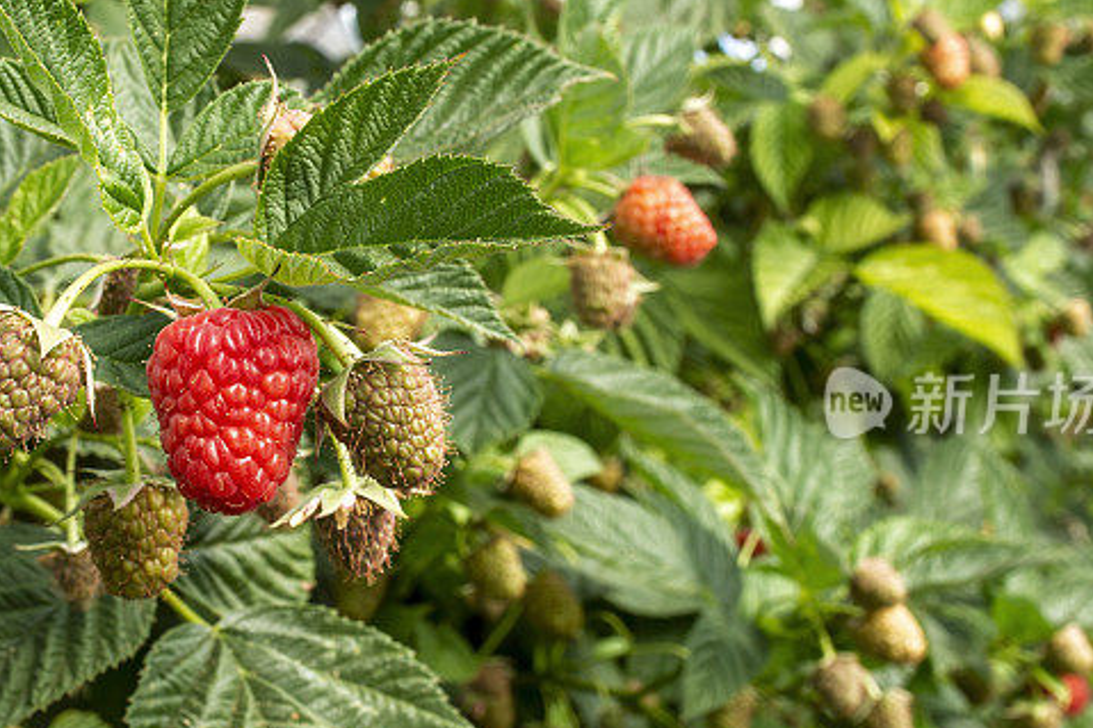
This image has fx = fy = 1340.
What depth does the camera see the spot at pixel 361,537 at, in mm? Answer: 202 mm, roughly.
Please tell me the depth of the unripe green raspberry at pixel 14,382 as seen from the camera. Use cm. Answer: The depth is 16.9 cm.
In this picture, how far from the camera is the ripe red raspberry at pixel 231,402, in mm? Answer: 173 mm from the camera.
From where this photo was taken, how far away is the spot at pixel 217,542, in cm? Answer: Maybe 26.1 cm.
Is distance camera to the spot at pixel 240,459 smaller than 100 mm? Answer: Nope.
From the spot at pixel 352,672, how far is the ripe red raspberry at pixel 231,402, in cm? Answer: approx 7.8 cm
